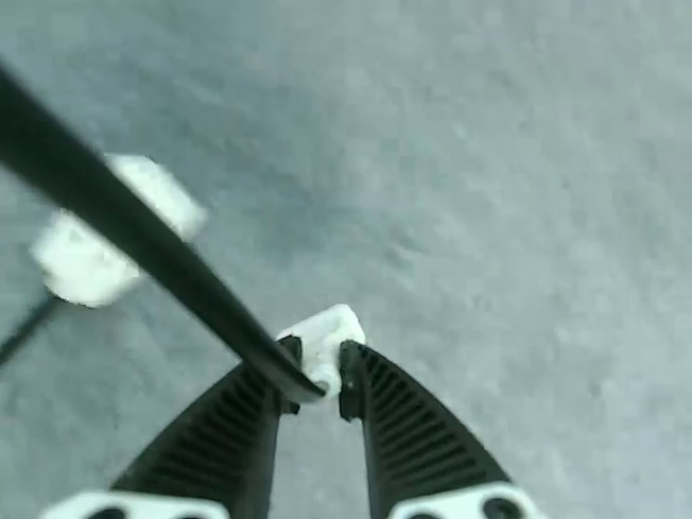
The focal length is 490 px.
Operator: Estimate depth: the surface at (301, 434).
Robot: 0.185 m
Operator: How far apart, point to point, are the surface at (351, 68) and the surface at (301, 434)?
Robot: 0.138 m
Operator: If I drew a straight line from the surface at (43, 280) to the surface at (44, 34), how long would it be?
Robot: 0.091 m
